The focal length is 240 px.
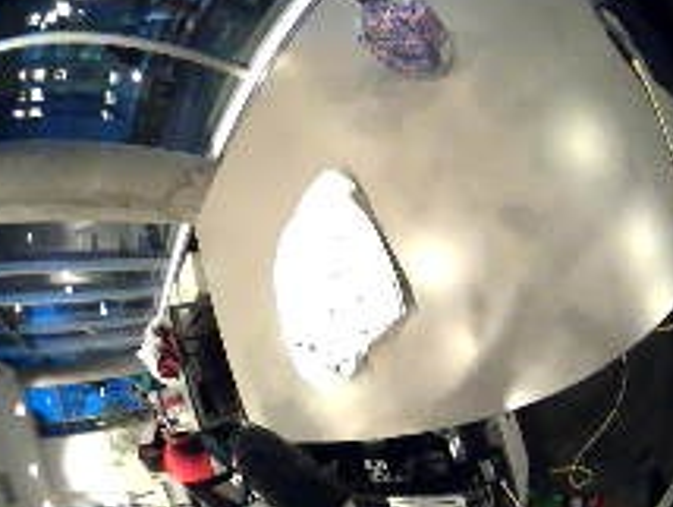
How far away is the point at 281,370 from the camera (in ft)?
1.76

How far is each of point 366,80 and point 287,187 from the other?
282 mm

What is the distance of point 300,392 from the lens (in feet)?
1.61

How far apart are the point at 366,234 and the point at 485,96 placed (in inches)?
10.80

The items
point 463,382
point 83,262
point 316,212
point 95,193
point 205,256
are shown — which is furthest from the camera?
point 83,262

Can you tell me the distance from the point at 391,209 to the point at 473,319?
0.649ft

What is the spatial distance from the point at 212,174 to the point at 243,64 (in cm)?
92.4

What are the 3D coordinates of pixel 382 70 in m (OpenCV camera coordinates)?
(0.093, -0.333, 0.377)

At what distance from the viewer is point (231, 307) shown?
72.0 cm

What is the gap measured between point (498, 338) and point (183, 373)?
1.73 m

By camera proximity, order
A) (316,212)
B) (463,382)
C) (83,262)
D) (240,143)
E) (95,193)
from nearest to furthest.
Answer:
(463,382) < (316,212) < (240,143) < (95,193) < (83,262)

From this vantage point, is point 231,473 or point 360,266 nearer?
point 360,266

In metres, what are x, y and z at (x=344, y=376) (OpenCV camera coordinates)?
(0.017, 0.200, 0.360)

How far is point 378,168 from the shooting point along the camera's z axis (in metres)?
0.39

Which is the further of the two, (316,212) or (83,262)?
(83,262)

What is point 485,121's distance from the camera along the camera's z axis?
0.28 metres

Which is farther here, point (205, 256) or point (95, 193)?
point (95, 193)

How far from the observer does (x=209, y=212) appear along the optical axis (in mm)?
858

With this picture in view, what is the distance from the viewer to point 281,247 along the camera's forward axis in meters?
0.44

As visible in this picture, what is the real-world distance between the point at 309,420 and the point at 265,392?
18.1 cm

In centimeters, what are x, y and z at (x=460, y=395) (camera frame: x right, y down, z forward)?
(18.0, 19.0, 28.0)

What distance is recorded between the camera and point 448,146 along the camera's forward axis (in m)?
0.31

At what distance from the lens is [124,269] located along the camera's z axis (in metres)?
2.45
